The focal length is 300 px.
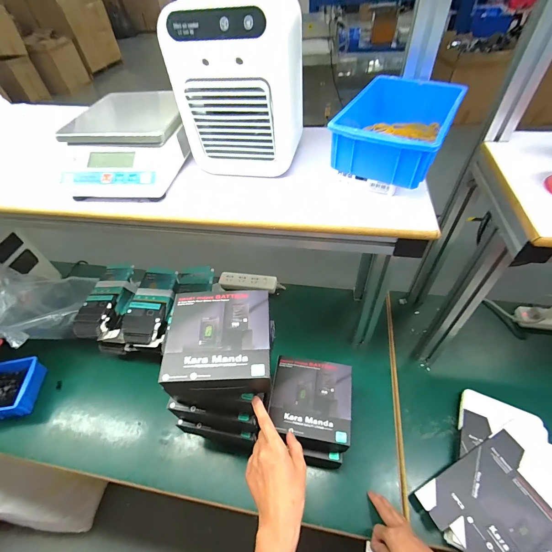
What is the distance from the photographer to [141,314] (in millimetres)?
703

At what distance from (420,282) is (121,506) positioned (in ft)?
4.42

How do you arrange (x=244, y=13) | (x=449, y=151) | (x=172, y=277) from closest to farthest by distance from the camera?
(x=244, y=13), (x=172, y=277), (x=449, y=151)

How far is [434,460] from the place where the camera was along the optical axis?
2.050ft

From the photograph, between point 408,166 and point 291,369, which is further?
point 291,369

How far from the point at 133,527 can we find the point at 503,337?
1.41m

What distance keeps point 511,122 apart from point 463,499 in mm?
676

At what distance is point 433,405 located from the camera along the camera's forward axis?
698 mm

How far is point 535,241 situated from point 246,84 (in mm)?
411

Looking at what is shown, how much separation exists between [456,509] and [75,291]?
110.0 centimetres

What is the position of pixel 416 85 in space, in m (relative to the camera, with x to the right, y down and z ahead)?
(0.212, -0.287, 0.446)

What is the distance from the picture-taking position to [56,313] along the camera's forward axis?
78.5cm

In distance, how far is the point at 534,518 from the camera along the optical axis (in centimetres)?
53.0

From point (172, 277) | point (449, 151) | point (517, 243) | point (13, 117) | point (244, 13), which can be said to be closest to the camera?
point (244, 13)

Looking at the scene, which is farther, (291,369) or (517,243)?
(291,369)

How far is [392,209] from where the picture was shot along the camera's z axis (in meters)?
0.45

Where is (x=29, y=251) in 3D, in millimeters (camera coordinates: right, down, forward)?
(-752, -75, 907)

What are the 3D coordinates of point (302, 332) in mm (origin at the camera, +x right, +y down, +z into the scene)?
(80, 168, 884)

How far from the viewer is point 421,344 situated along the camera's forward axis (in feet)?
2.56

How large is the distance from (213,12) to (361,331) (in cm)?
66.1

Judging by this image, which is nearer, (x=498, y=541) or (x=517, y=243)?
(x=517, y=243)

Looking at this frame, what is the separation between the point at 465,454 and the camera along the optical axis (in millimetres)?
606

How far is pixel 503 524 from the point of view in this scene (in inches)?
20.77
